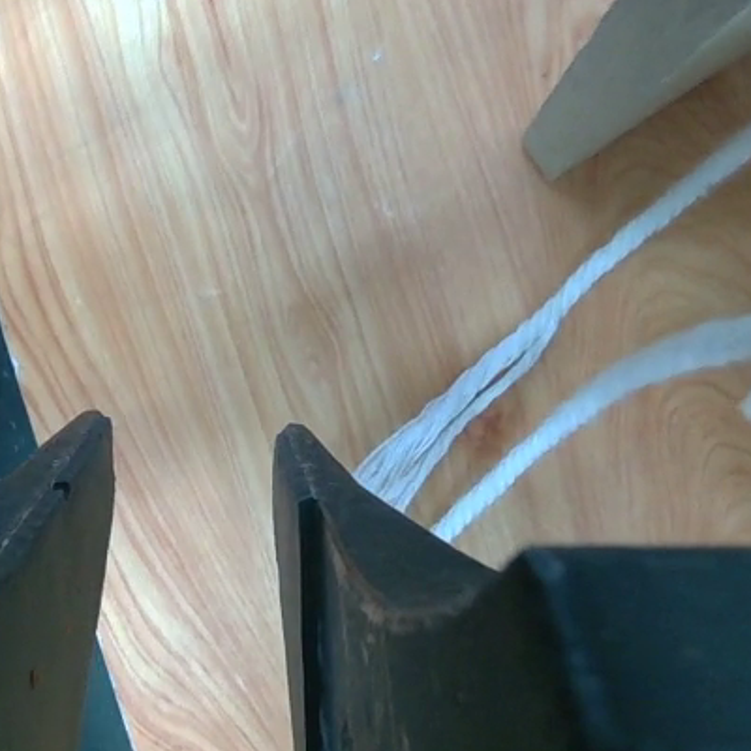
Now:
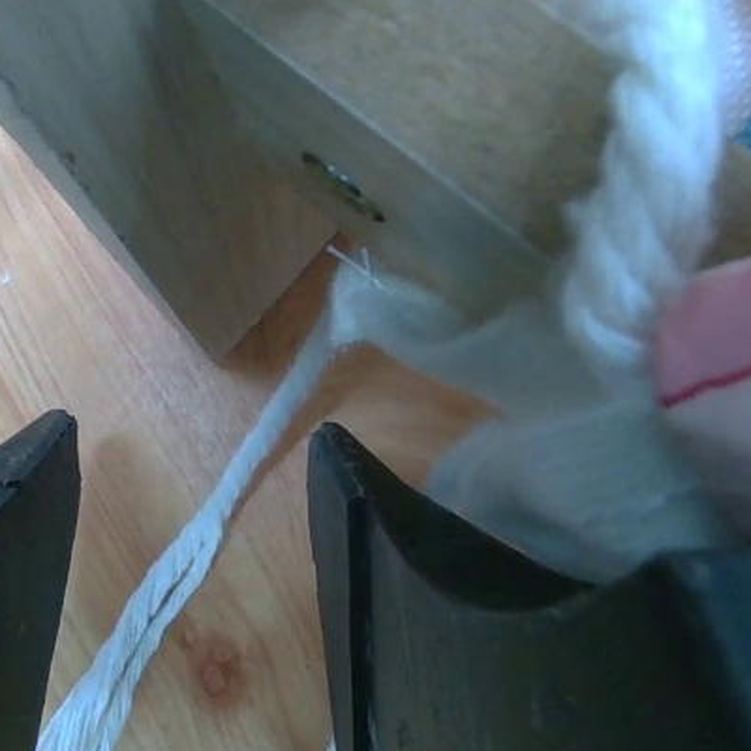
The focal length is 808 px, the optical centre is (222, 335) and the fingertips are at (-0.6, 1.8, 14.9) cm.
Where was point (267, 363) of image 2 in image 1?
[596, 191]
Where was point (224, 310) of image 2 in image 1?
[578, 134]
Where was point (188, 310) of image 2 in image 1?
[548, 126]
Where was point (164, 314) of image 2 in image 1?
[518, 124]
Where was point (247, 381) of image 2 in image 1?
[571, 201]
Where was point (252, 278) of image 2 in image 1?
[627, 113]
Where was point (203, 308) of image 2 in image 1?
[562, 128]
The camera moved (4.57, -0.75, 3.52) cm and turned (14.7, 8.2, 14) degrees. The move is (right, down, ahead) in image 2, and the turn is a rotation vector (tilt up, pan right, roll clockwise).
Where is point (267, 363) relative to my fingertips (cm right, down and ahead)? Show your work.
Same point in image 1: (596, 191)
Lens distortion: small
Corrected for the turn = (596, 191) rotated by (-14.7, -8.2, -14) degrees = (439, 334)
Parallax in x = 439 − 267 = 172 px
Pixels from centre = 439 − 222 = 217 px
Depth = (focal length × move right − pixels from centre × move ahead) / parallax = (808 × 4.57 − 217 × 3.52) / 172 = (3692.56 − 763.84) / 172 = 2928.72 / 172 = 17.0 cm
Right of the camera = (x − centre x) × depth / focal length = (267 − 222) × 17.0 / 808 = 0.9 cm
Down from the camera = (y − centre y) × depth / focal length = (363 − 335) × 17.0 / 808 = 0.6 cm
From the fingertips = (right, down, depth) − fingertips = (0.9, 0.6, 17.0) − (-0.6, 1.8, 14.9) = (1.5, -1.2, 2.1) cm
Between the fingers? no
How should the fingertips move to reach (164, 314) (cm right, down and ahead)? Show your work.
Same point in image 1: (518, 124)
Lens distortion: small
Corrected for the turn = (518, 124) rotated by (-14.7, -8.2, -14) degrees = (354, 292)
Parallax in x = 354 − 164 = 190 px
Pixels from centre = 354 − 222 = 132 px
Depth = (focal length × move right − pixels from centre × move ahead) / parallax = (808 × 4.57 − 132 × 3.52) / 190 = (3692.56 − 464.64) / 190 = 3227.92 / 190 = 17.0 cm
Right of the camera = (x − centre x) × depth / focal length = (164 − 222) × 17.0 / 808 = -1.2 cm
Down from the camera = (y − centre y) × depth / focal length = (314 − 335) × 17.0 / 808 = -0.4 cm
From the fingertips = (right, down, depth) − fingertips = (-1.2, -0.4, 17.0) − (-0.6, 1.8, 14.9) = (-0.6, -2.2, 2.1) cm
Between the fingers? no
